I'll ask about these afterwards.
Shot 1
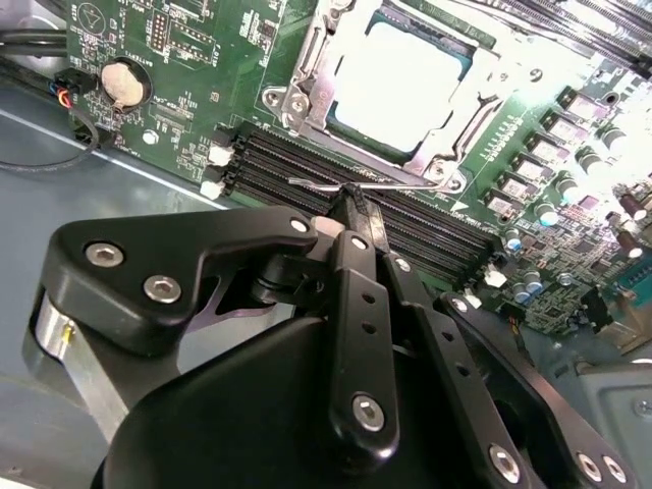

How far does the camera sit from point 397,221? 21.1cm
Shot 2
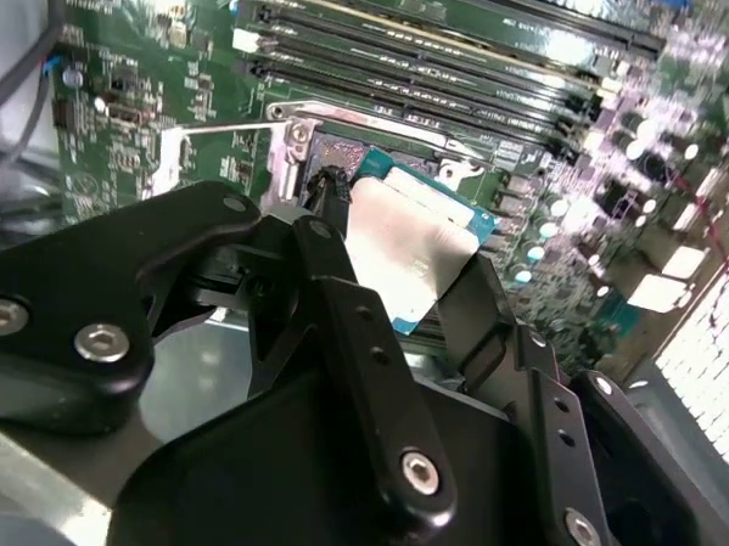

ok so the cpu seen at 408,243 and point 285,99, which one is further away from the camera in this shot Point 285,99
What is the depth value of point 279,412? 7.1cm
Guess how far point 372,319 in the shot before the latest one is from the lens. 8.8cm
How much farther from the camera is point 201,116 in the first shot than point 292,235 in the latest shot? 8.3cm
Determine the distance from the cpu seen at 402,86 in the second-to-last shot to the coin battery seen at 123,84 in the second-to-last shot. 12.7cm
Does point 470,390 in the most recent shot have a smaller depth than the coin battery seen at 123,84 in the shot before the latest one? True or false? True
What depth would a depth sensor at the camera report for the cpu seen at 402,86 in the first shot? 16.3cm
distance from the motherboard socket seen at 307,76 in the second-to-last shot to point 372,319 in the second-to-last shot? 12.0cm
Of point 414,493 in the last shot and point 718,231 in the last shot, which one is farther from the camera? Point 718,231 in the last shot
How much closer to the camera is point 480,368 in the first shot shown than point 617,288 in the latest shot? 14.0cm
